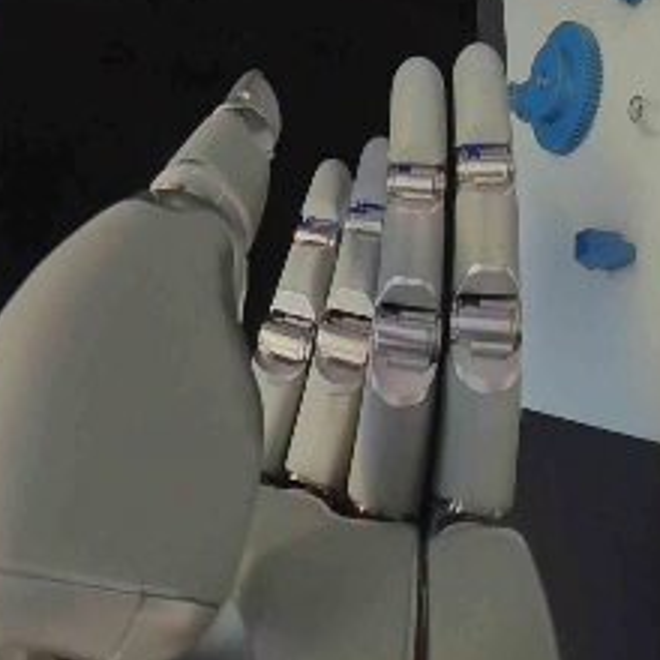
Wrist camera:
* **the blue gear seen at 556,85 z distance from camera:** 20 centimetres
